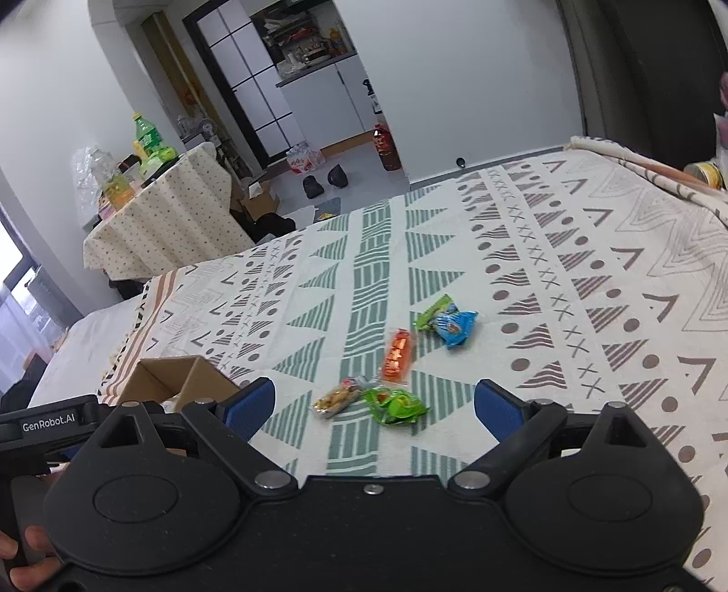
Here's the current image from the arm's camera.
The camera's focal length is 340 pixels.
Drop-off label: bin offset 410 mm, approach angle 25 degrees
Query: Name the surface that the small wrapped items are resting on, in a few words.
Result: A patterned cloth
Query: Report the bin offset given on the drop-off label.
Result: 410 mm
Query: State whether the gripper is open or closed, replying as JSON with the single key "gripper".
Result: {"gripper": "open"}
Query: What's the additional depth of the point at (280, 44) compared with the point at (403, 460)? No need to be exact.
Result: Something like 205 centimetres.
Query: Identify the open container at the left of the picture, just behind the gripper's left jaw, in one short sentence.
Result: It is an open brown cardboard box.
Query: Can you tell how far the point at (496, 80) is from the camera? No need to be exact.
Result: About 118 centimetres.
Query: How much depth separates the point at (580, 350) from the small green wrapper at (432, 313)? No need to be exact.
Result: Just about 9 centimetres.
